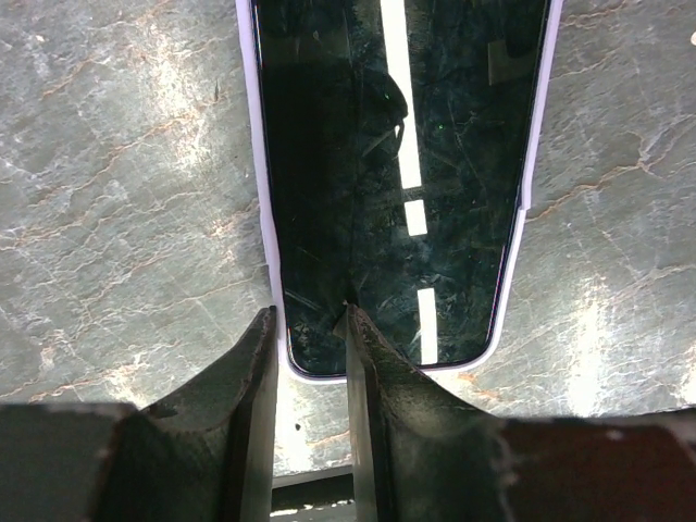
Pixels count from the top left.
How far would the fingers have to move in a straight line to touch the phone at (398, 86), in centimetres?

7

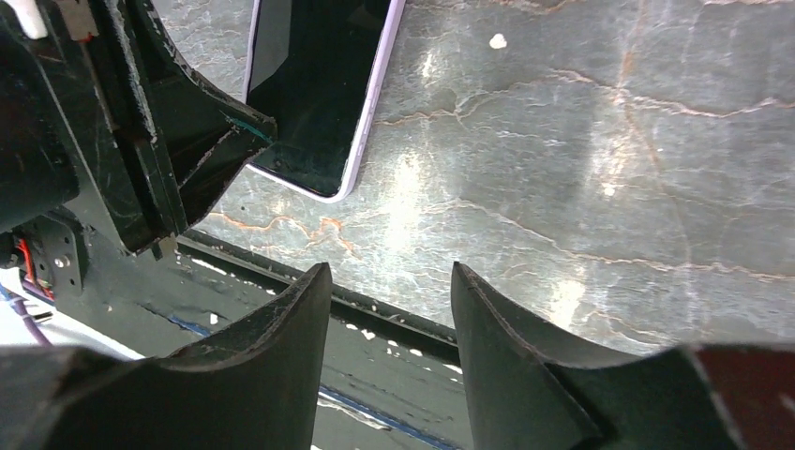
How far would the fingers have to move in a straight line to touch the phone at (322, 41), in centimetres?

12

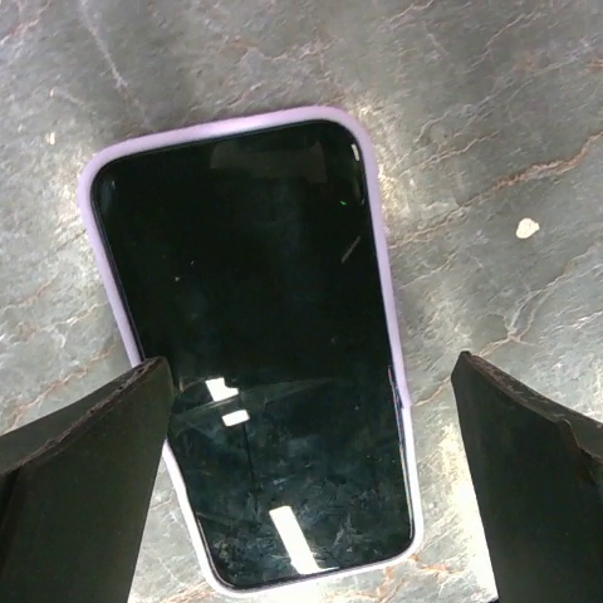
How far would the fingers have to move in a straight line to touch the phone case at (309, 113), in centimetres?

7

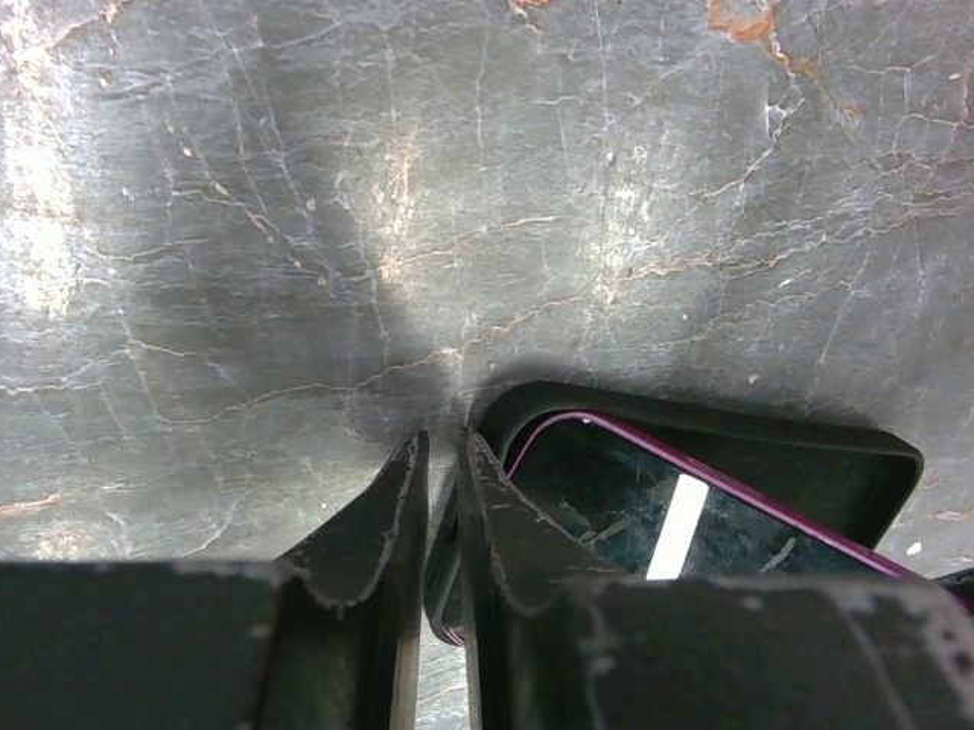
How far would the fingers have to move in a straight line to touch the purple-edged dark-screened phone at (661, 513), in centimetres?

6

